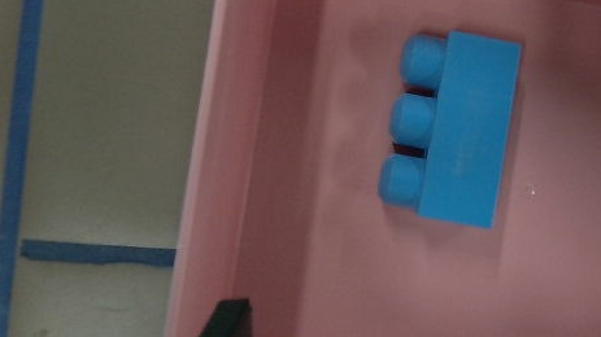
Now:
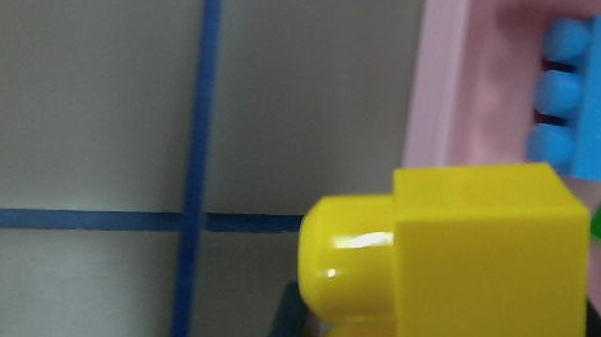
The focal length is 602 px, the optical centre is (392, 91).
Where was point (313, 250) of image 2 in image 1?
moved
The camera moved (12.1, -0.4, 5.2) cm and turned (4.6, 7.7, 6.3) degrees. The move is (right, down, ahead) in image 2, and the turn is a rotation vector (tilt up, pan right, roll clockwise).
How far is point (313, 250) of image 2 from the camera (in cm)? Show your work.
Same point in image 1: it moved, so can't triangulate
Depth ≈ 13.5 cm
